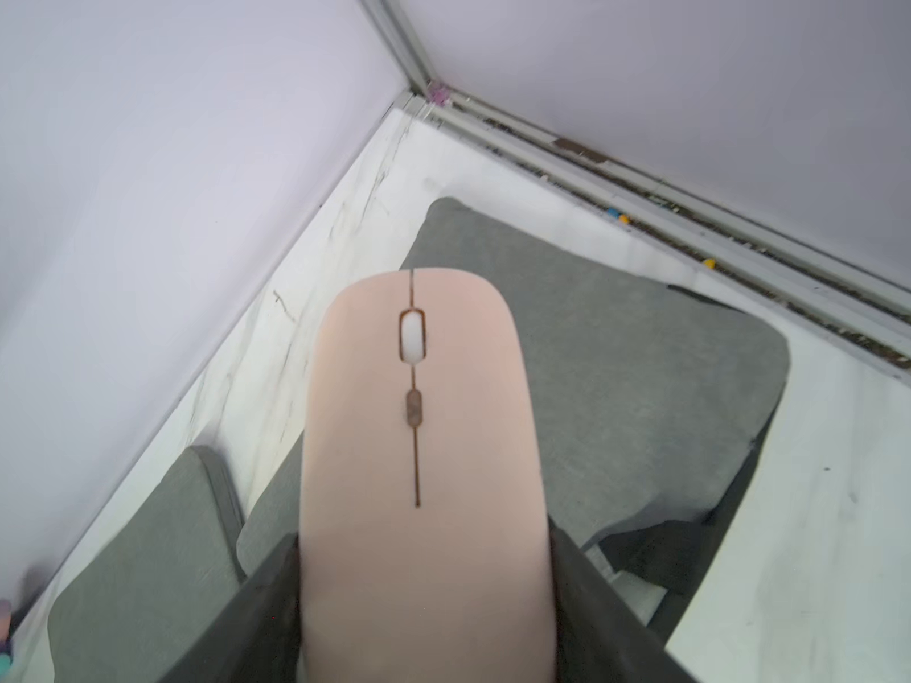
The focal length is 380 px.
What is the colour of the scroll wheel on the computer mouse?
The scroll wheel is white.

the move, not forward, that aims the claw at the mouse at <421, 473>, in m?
left 0.000 m, up 0.026 m

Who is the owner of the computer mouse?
The photo cannot tell.

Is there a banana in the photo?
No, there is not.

